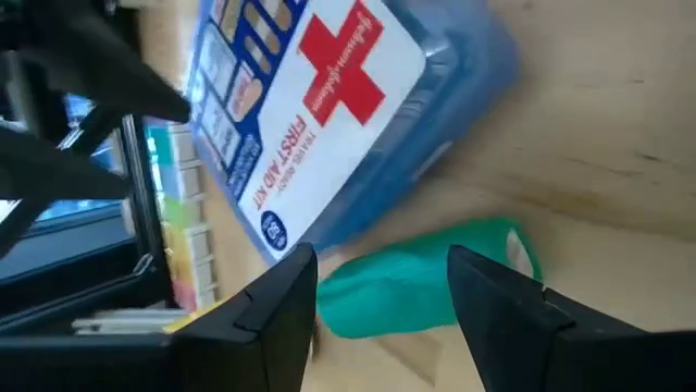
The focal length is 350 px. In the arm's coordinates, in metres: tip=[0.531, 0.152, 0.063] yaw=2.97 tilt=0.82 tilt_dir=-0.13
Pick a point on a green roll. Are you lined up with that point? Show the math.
Green roll: pixel (419, 291)
Where the gripper would land, going straight down: (486, 205)
Gap right in the picture ≈ -0.009 m
Gap up in the picture ≈ -0.032 m
Picture right, in the arm's axes = (cos(yaw), sin(yaw)) = (cos(2.97), sin(2.97)) = (-0.985, 0.171)
Picture up, in the arm's axes = (-sin(yaw), cos(yaw)) = (-0.171, -0.985)
Move = gap right × picture right + gap up × picture up = -0.009 × (-0.985, 0.171) + (-0.032) × (-0.171, -0.985) = (0.014, 0.030) m
New position = tip + move = (0.531, 0.152) + (0.014, 0.030) = (0.545, 0.182) m
Length of the move = √(0.014² + 0.030²) = 0.033 m
Lined up (within 0.02 m)? 0.033 ≥ 0.02, so no
